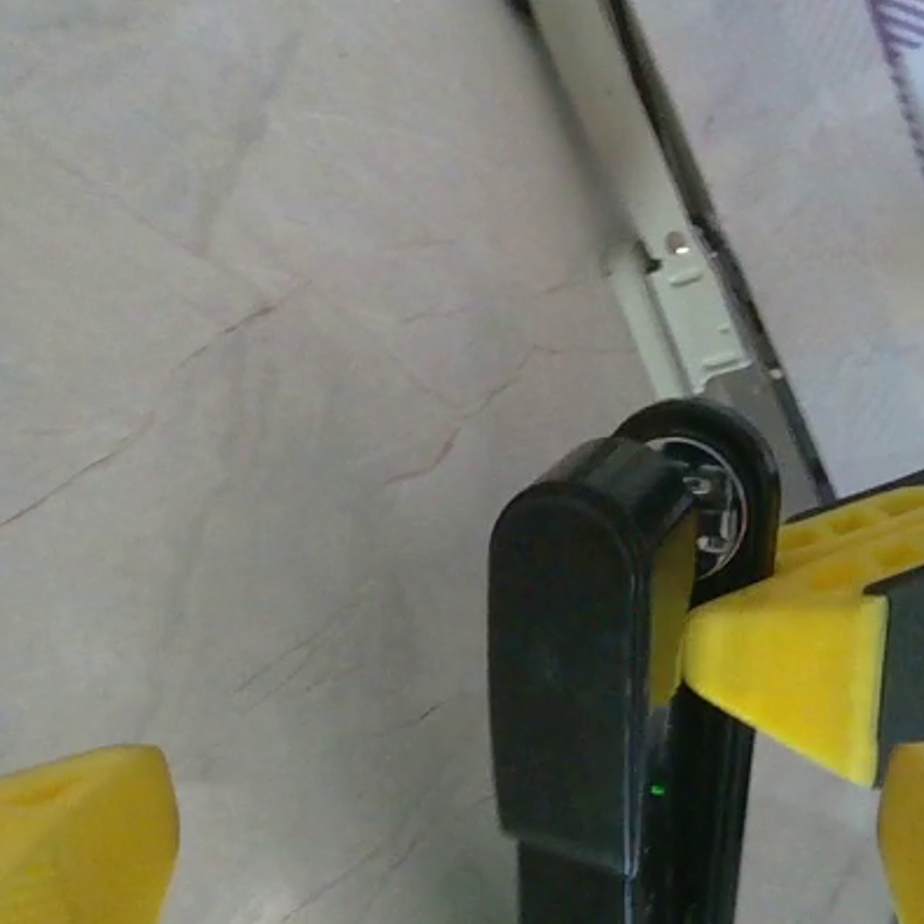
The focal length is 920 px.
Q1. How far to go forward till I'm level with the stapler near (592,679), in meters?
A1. 0.040 m

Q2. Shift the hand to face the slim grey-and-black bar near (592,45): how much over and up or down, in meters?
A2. 0.020 m to the right / 0.061 m up

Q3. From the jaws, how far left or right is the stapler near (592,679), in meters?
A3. 0.010 m to the right

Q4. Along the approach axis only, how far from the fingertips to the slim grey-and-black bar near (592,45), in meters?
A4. 0.214 m

